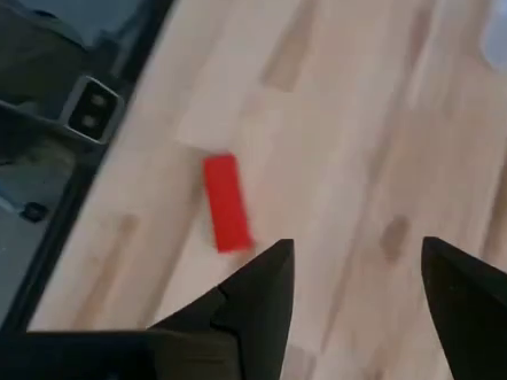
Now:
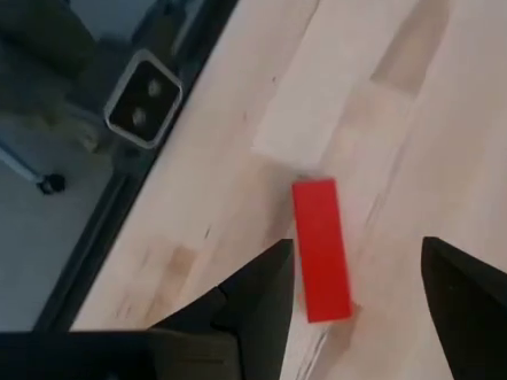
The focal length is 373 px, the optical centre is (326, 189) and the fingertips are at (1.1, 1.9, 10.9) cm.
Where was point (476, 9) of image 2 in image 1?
[332, 26]
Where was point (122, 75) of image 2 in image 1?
[72, 90]
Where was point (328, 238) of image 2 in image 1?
[230, 195]
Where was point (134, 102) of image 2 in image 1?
[85, 111]
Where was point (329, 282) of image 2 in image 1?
[232, 225]
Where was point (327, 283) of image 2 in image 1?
[230, 225]
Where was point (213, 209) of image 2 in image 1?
[150, 185]
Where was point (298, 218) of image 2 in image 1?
[209, 184]
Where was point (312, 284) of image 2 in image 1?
[220, 227]
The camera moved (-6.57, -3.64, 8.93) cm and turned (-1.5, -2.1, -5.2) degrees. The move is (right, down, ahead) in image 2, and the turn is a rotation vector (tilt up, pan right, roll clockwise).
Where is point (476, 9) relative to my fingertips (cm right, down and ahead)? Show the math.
Match in image 1: (332, 26)
Lens distortion: small
With the camera's turn undone = (332, 26) rotated by (1.5, 2.1, 5.2) degrees = (361, 16)
Shift in x = 361 - 476 = -115 px
Pixels from centre = 361 - 326 = 35 px
Depth = (focal length · move right - pixels from centre · move ahead) / shift = (373 · (-6.57) - 35 · 8.93) / (-115) = (-2450.61 - 312.55) / (-115) = -2763.16 / (-115) = 24.0 cm
Right of the camera = (x - centre x) · depth / focal length = (476 - 326) · 24.0 / 373 = 9.7 cm
Down from the camera = (y - centre y) · depth / focal length = (9 - 189) · 24.0 / 373 = -11.6 cm
Offset = (right, down, depth) - fingertips = (9.7, -11.6, 24.0) - (1.1, 1.9, 10.9) = (8.6, -13.5, 13.1) cm
Would closing now pinch that exact spot? no
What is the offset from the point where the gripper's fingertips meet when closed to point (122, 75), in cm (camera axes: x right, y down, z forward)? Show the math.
Match in image 1: (72, 90)
Lens distortion: small, but the point shifts too little to triangulate reliably
Depth by eye ≈ 18.6 cm
Right of the camera ≈ -10.3 cm
Down from the camera ≈ -5.8 cm
Offset = (right, down, depth) - fingertips = (-10.3, -5.8, 18.6) - (1.1, 1.9, 10.9) = (-11.4, -7.7, 7.7) cm
Would closing now pinch that exact spot? no
